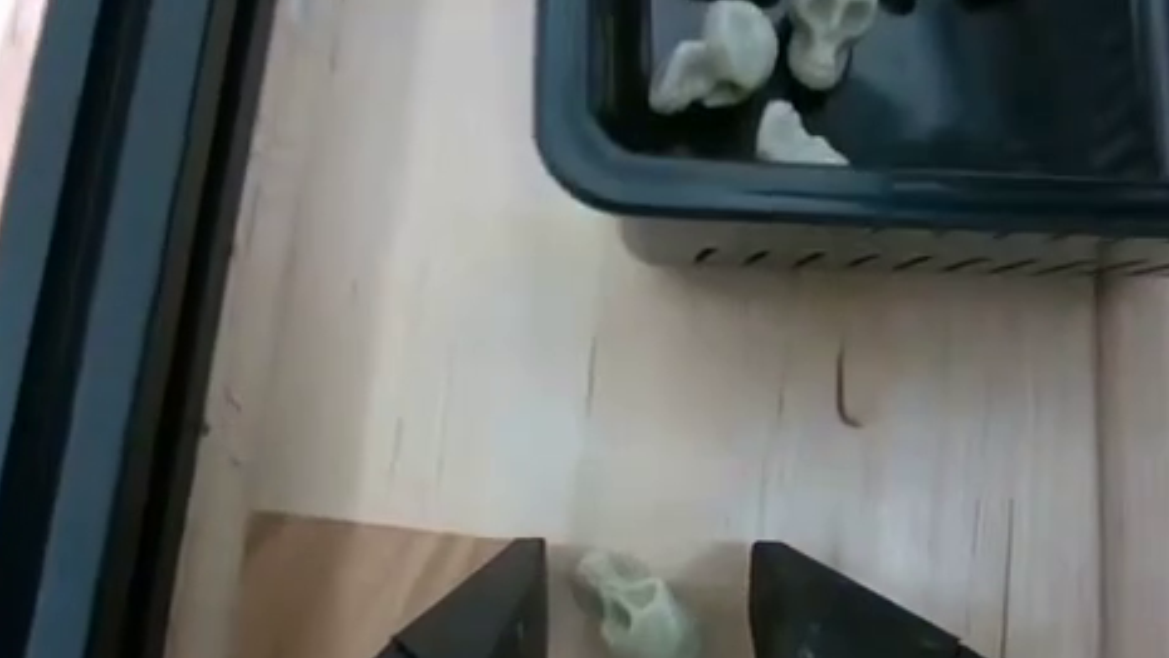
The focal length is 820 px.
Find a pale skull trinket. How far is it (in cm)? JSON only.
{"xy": [639, 619], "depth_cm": 11.0}
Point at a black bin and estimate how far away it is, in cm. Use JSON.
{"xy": [898, 189], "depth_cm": 6.7}
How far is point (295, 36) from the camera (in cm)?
12.0
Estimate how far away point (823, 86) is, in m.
0.119
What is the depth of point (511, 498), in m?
0.113
